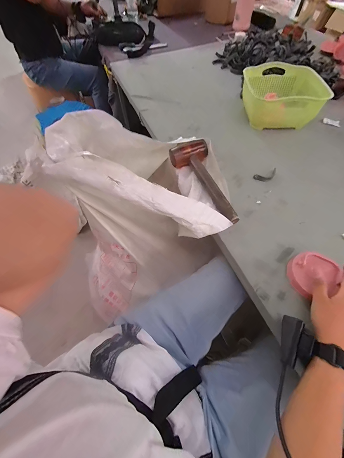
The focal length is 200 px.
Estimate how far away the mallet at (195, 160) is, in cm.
52.3
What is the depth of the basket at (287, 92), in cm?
69.0
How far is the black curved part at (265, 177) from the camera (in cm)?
55.9
